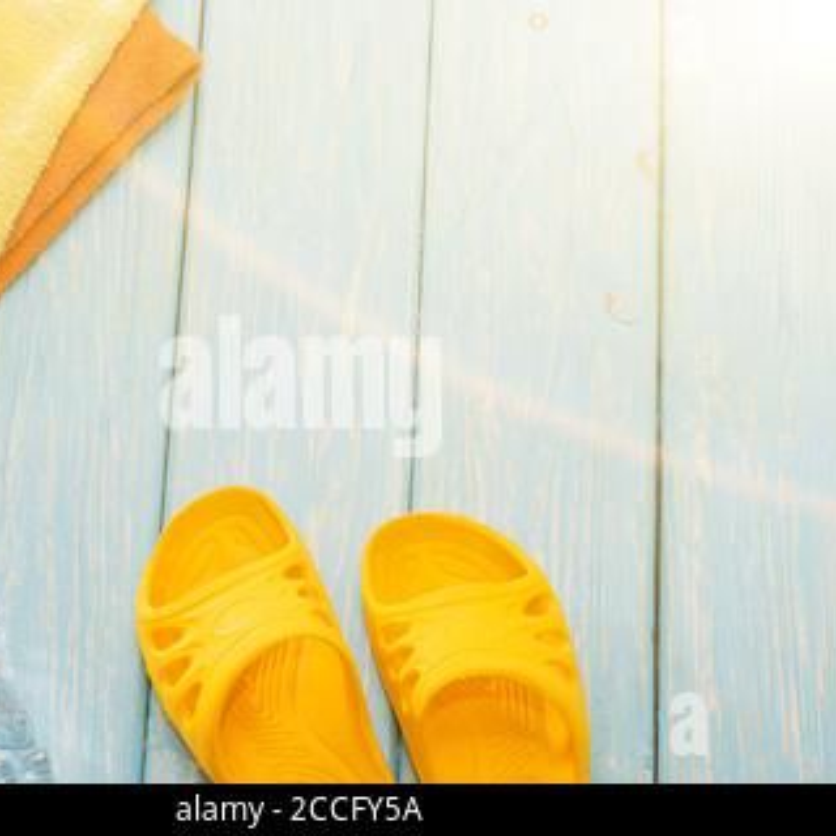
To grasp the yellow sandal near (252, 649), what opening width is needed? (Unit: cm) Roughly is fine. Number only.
9
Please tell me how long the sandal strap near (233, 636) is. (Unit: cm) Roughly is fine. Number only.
10
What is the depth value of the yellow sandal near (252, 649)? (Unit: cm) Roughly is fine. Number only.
100
